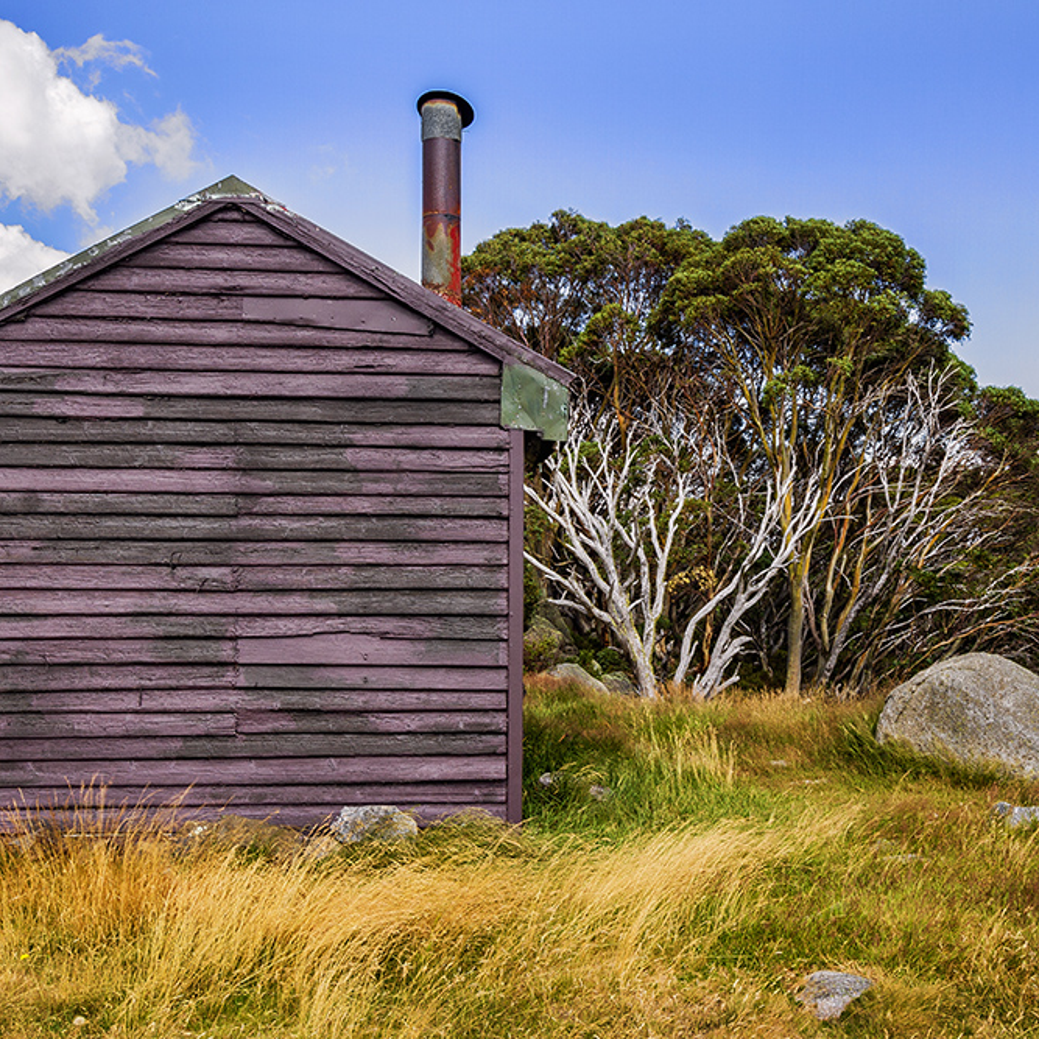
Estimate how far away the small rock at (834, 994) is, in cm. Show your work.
Edge pixels: (817, 1017), (861, 976)
Physical size ≈ 28.4 cm
Size in the image = √((861 - 817)² + (1017 - 976)²) = 60 px
Focal length ≈ 880 px
Distance = focal length · physical size / size in the image = 880 · 28.4 / 60 = 416.5 cm
